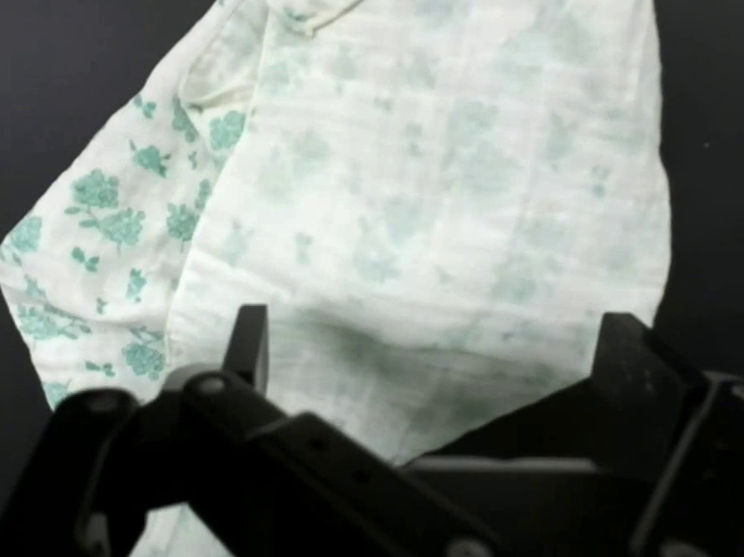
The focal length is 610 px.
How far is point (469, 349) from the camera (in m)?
0.176
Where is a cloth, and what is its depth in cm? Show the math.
Location: (370, 167)
Edge pixels: (32, 210), (668, 210)
Apparent size = 668 − 32 = 636 px
Physical size ≈ 19.1 cm
Distance = focal length × physical size / apparent size = 610 × 19.1 / 636 = 18.3 cm
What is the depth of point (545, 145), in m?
0.161
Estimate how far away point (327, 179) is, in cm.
18.0
